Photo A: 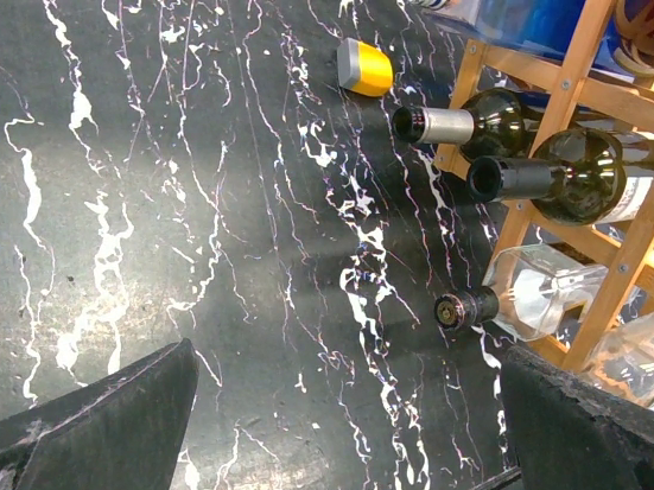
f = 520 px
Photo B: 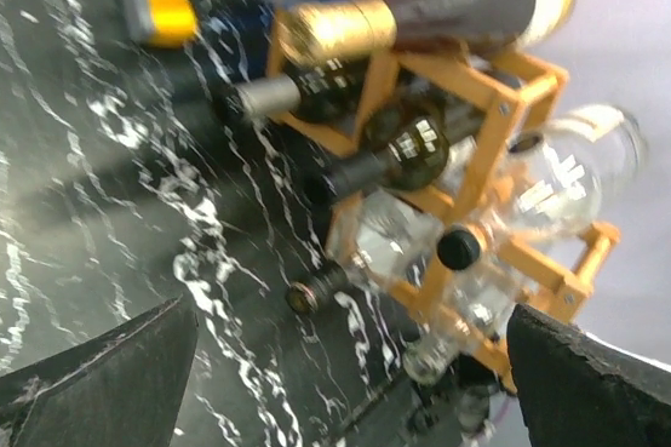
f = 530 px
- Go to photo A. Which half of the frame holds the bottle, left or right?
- Right.
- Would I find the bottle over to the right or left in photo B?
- Right.
